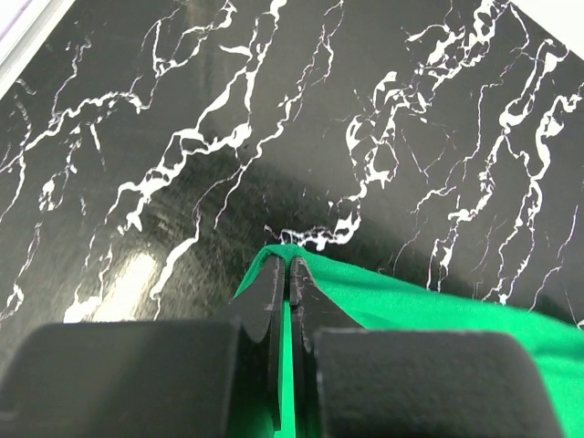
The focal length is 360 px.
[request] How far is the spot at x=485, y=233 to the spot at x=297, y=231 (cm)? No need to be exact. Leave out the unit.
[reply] 17
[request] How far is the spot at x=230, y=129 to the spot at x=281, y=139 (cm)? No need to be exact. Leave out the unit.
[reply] 4
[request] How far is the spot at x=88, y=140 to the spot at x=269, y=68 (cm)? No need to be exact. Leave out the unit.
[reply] 14
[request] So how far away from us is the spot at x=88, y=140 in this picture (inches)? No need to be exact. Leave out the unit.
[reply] 9
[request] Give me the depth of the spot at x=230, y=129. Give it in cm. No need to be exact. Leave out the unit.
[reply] 26
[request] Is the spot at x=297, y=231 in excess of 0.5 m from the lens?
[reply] Nope.
